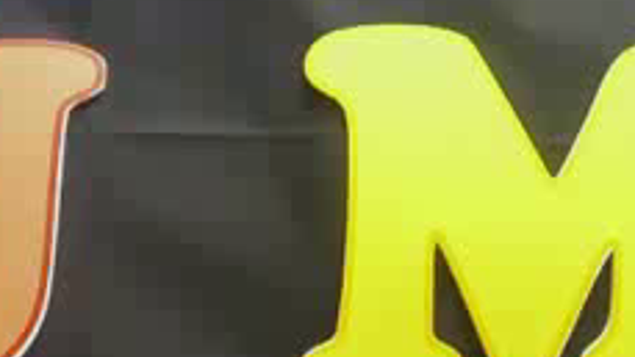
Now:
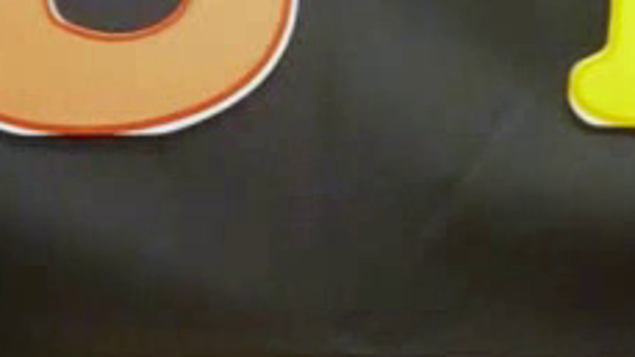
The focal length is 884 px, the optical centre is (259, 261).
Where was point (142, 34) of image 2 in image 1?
out of view
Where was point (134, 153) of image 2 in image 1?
out of view
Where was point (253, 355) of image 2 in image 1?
out of view
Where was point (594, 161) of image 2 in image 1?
out of view
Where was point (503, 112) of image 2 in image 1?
out of view
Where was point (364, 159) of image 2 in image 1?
out of view
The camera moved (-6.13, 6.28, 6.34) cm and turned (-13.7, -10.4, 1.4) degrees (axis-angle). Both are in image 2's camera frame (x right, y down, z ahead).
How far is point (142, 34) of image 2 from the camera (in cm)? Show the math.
Same point in image 1: out of view, so can't triangulate
Depth by eye ≈ 56.0 cm
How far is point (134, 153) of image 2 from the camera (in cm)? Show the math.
Same point in image 1: out of view, so can't triangulate
Depth by eye ≈ 57.7 cm
